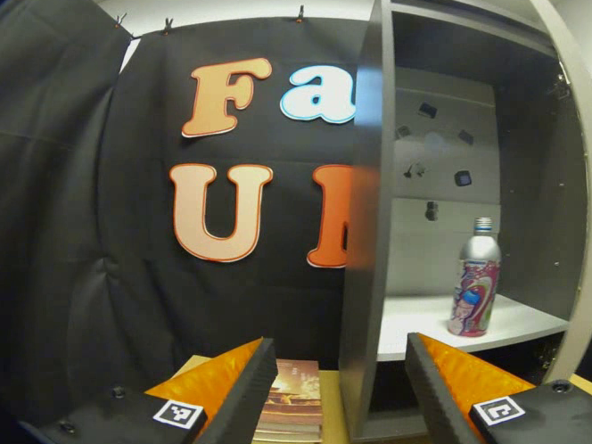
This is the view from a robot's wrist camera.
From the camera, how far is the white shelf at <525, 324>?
Roughly 331 millimeters from the viewpoint.
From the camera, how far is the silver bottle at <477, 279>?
Roughly 327 millimeters from the viewpoint.
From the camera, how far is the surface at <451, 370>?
Roughly 93 millimeters from the viewpoint.
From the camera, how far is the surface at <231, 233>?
Roughly 785 millimeters from the viewpoint.
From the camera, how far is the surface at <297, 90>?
Roughly 770 millimeters from the viewpoint.
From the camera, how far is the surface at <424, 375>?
Roughly 97 millimeters from the viewpoint.
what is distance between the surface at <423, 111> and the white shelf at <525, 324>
Around 562 millimeters, point to point.
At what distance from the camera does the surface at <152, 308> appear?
The camera is 831 millimeters from the surface at <152, 308>.
